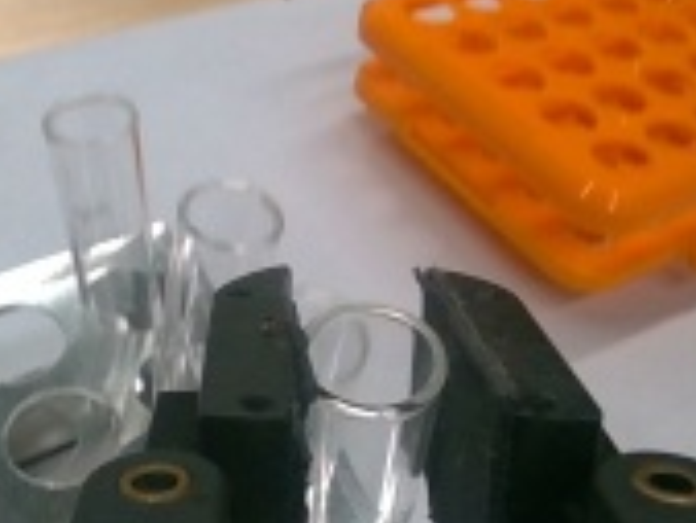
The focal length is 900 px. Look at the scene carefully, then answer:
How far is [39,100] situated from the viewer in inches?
13.03

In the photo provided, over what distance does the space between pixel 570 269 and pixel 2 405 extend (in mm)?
179

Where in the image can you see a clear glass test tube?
(364, 430)

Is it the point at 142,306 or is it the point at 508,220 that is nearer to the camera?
the point at 142,306

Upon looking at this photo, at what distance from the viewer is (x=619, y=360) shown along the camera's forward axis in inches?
10.76

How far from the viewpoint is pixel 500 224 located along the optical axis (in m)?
0.29

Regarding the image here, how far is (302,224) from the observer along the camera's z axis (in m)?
0.30

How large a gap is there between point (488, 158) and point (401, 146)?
1.99 inches

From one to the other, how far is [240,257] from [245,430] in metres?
0.04

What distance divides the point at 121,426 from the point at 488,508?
7.6 cm

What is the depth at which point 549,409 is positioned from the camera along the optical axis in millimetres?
81

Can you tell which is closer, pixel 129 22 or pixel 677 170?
pixel 677 170

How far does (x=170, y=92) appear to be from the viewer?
34.5cm

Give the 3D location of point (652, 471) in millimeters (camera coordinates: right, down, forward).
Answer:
(25, 18, 76)

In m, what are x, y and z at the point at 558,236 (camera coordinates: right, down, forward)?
(0.062, -0.007, 0.275)

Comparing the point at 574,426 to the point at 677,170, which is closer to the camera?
the point at 574,426

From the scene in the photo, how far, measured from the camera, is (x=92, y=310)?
0.517ft

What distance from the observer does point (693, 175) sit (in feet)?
0.86
